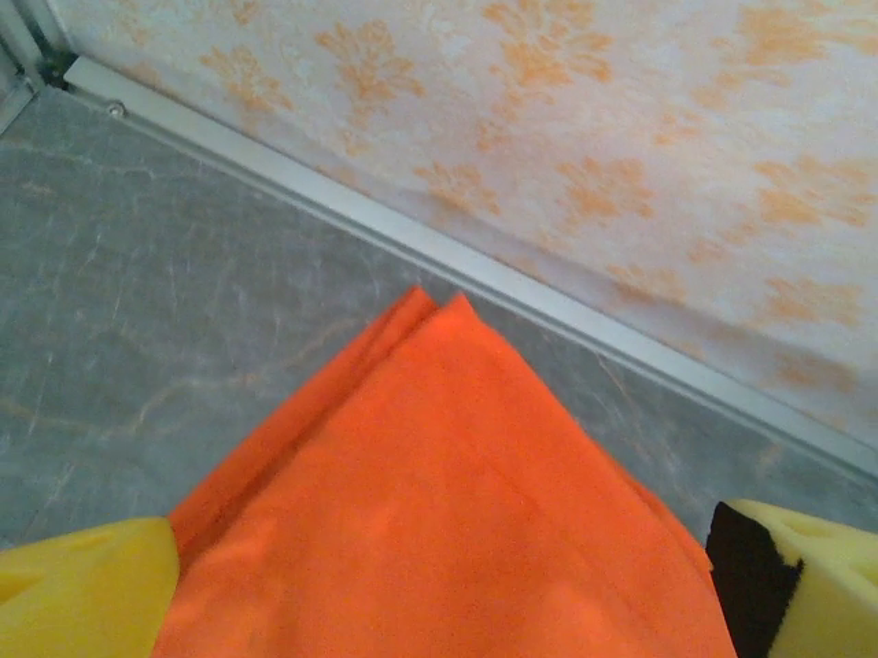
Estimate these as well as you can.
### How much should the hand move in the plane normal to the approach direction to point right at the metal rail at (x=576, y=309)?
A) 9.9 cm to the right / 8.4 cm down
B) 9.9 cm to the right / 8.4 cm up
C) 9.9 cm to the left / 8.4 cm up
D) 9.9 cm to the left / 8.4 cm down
A

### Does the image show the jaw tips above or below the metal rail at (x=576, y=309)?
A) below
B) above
A

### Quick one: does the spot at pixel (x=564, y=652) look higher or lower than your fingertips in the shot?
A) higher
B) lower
B

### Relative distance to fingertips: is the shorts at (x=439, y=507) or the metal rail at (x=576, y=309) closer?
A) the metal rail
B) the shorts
B

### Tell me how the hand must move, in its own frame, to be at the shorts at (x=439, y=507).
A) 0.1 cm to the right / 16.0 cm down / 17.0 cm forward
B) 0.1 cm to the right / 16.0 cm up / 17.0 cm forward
A

